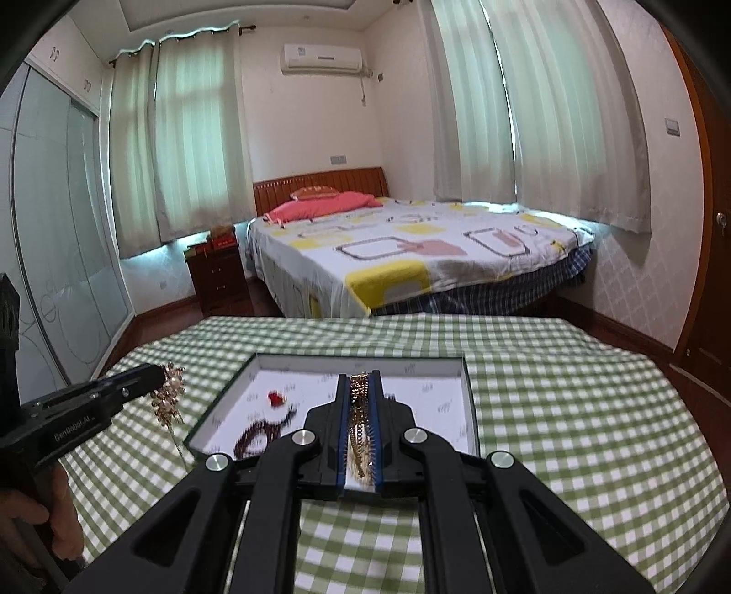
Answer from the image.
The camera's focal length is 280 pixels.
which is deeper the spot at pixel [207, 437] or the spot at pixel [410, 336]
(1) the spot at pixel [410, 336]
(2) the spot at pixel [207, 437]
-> 1
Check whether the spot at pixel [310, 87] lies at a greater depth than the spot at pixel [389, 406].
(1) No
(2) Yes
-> 2
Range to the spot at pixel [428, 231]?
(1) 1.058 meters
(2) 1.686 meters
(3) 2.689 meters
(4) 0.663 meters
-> 1
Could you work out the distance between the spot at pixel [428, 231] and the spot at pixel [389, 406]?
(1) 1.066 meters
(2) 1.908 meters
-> 1
